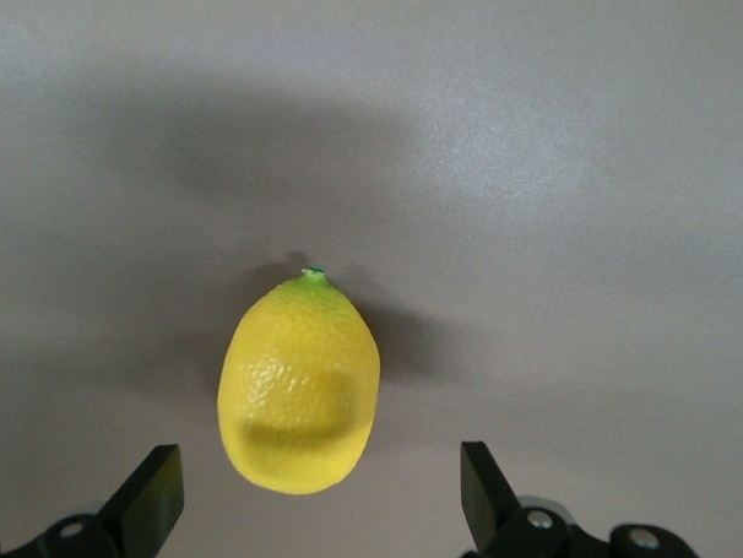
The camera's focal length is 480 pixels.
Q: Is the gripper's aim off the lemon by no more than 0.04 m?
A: yes
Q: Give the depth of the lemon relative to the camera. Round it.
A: 0.17 m
